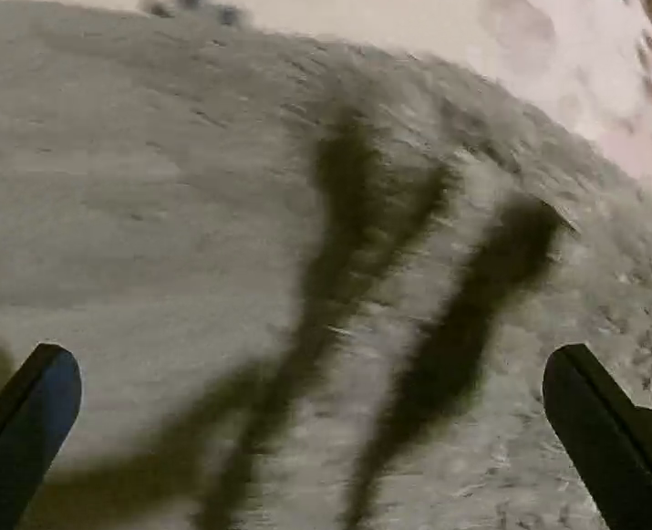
The estimated depth of the spot at [481, 74] from the camera is 21 cm.
Measured from the camera, the spot at [543, 9] is 22 cm away.
The spot at [551, 100] is at a depth of 23 cm.
The distance separating the spot at [551, 100] and the spot at [543, 9] is roughly 4 cm.
The additional distance from the camera to the spot at [272, 2], beyond the spot at [42, 79], is 3 cm.
The spot at [62, 20] has a depth from the camera of 15 cm.
The z-distance from the camera to the spot at [70, 162] is 15 cm.
Measured point to point, the spot at [272, 2] and the spot at [62, 20] are 7 cm apart.
